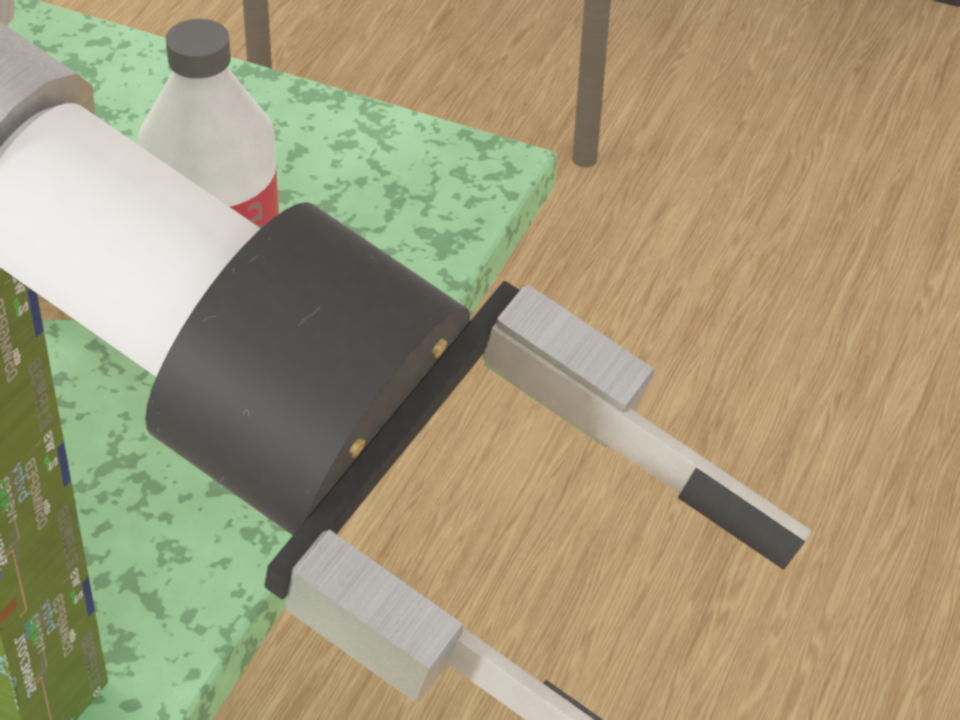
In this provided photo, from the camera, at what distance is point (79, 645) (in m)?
0.865

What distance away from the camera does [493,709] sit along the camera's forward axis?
1.673 meters

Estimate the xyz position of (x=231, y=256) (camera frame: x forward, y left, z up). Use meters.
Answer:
(0.473, 0.060, 0.025)

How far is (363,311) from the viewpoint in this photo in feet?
1.499

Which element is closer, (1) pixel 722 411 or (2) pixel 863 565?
(2) pixel 863 565

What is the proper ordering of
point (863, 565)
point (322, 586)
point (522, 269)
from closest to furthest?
point (322, 586) < point (863, 565) < point (522, 269)

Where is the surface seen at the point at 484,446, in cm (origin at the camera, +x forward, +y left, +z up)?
(188.6, -0.4, -8.3)

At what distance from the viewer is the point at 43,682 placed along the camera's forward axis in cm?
84.7

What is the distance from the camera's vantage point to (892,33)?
2.380m

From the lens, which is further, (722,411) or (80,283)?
(722,411)

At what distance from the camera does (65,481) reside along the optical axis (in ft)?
2.627

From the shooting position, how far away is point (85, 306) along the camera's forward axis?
18.89 inches

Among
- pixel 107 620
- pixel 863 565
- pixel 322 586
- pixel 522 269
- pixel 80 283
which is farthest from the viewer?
pixel 522 269

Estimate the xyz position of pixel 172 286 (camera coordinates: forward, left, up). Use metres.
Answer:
(0.469, 0.073, 0.018)

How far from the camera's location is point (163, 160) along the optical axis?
0.951m

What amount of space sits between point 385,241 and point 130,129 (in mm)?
185

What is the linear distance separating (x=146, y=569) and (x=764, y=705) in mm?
858

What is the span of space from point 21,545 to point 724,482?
39.4cm

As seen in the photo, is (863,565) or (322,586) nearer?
(322,586)

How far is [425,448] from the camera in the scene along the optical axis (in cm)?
188.2

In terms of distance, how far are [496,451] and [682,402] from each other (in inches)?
7.70

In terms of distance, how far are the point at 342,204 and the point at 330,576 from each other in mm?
712

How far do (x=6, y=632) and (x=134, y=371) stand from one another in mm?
265
